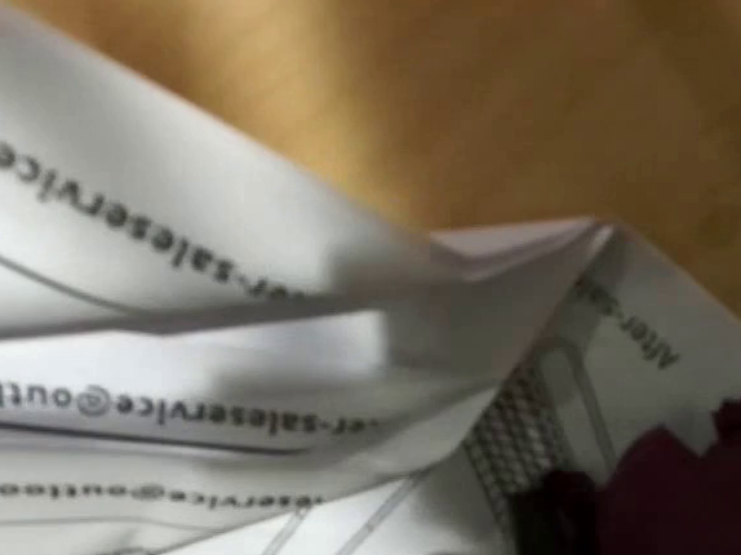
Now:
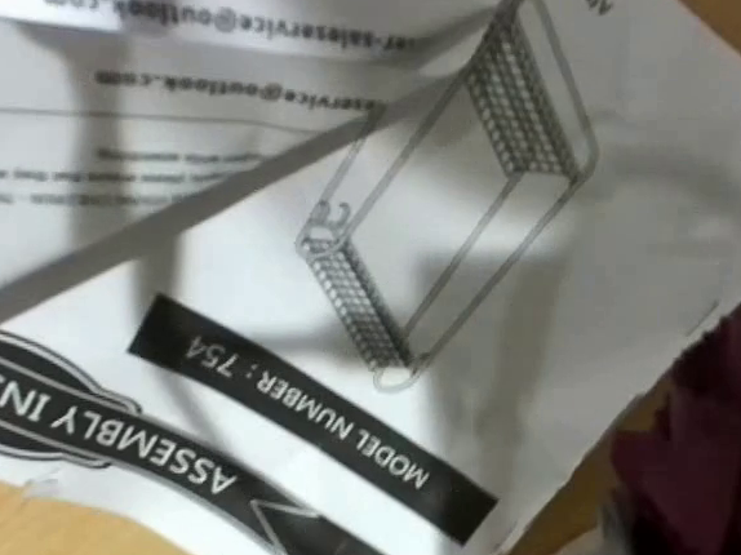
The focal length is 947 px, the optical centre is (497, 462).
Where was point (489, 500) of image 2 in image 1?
out of view
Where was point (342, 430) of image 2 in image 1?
out of view
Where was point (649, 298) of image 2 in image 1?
out of view
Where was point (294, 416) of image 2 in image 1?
out of view
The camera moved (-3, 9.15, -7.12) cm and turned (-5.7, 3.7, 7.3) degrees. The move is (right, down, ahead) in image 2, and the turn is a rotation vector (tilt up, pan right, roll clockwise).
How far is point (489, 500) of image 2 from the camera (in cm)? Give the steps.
Match in image 1: out of view, so can't triangulate
Estimated depth ≈ 30.0 cm
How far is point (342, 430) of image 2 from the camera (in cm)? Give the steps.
Match in image 1: out of view, so can't triangulate
Estimated depth ≈ 28.4 cm
